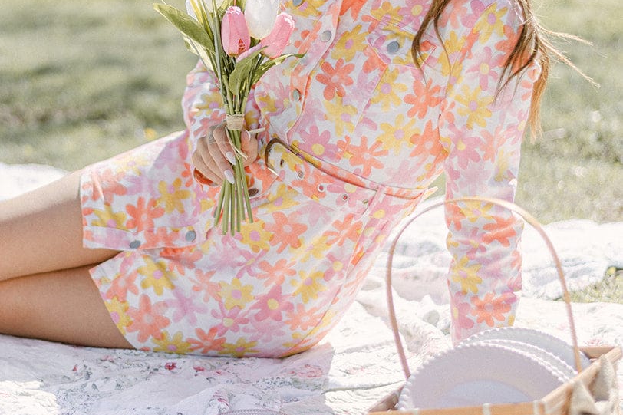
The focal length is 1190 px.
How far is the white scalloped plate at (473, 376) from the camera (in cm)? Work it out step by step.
Endpoints: (401, 392), (568, 379)
Actual span ~ 31.6 cm
Apparent span = sqrt((568 - 401)**2 + (392 - 379)**2) = 168 px
Depth = focal length * actual span / apparent span = 1190 * 31.6 / 168 = 223.8 cm
